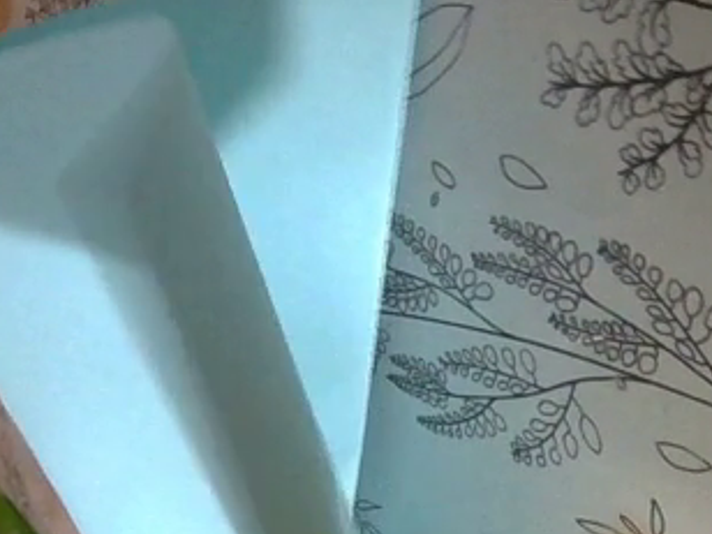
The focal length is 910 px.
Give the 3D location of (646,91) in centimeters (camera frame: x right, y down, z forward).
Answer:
(2.9, -1.8, 9.1)

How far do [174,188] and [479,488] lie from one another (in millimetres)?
64

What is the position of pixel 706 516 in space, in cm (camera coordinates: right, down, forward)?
(3.9, 2.8, 10.1)

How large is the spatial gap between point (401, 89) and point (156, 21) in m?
0.03

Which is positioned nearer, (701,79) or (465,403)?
(701,79)

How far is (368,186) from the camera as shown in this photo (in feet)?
0.40

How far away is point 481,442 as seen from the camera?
0.13 metres

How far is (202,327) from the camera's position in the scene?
0.10 meters

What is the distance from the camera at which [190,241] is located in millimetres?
97

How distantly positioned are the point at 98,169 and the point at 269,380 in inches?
1.25

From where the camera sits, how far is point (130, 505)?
0.450 ft

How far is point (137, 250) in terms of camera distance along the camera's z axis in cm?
10.6

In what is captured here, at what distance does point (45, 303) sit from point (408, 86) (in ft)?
0.18

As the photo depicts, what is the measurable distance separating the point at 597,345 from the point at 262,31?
54mm

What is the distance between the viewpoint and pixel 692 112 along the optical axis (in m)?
0.09

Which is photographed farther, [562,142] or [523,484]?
[523,484]

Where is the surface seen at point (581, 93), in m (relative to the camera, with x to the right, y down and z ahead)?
(0.024, -0.019, 0.097)

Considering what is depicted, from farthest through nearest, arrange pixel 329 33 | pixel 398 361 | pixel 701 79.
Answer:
pixel 398 361 → pixel 329 33 → pixel 701 79

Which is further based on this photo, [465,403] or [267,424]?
[465,403]

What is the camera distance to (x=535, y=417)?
0.387ft

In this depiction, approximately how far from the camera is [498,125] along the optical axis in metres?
0.11

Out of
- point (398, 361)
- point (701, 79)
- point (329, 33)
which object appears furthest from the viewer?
point (398, 361)
